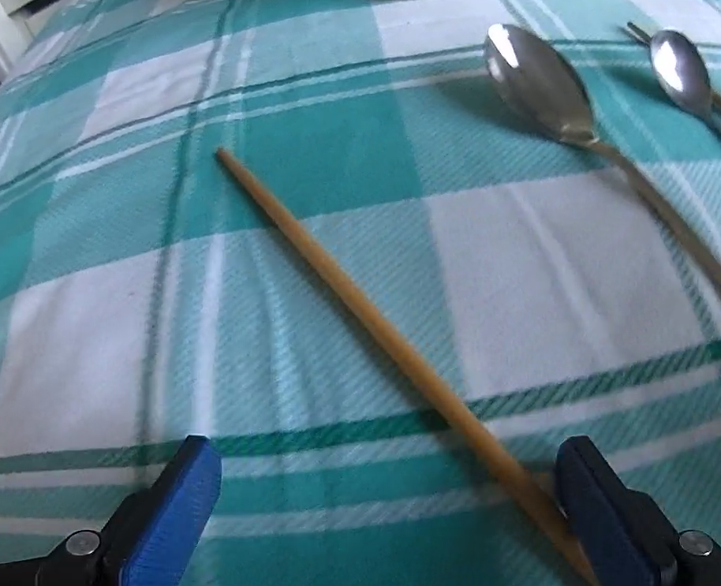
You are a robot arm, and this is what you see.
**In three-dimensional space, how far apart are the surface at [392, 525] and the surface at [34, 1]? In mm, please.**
The distance is about 847 mm.

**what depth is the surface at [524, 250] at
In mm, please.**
That's 149 mm.

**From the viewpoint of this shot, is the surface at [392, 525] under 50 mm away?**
No.

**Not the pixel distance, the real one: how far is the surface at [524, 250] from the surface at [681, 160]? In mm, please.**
Roughly 88 mm.

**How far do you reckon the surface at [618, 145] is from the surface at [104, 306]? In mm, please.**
They're about 207 mm apart.

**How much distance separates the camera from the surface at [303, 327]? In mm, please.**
Estimated at 146 mm.

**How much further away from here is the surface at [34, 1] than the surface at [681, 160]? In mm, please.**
That's about 371 mm.

